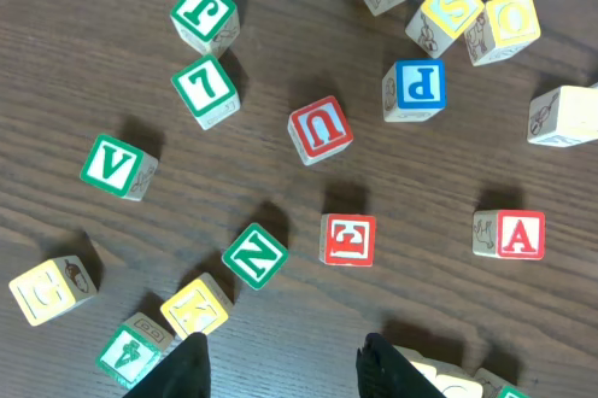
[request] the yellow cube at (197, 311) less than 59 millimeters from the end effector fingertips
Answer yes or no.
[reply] no
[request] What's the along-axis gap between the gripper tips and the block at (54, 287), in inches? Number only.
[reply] 4.6
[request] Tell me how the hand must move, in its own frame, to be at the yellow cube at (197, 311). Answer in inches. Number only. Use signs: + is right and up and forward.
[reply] (-1.9, -3.1, 4.4)
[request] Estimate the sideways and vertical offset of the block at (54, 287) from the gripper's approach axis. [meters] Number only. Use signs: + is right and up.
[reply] (-0.132, -0.065)
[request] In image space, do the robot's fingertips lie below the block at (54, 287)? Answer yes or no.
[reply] yes
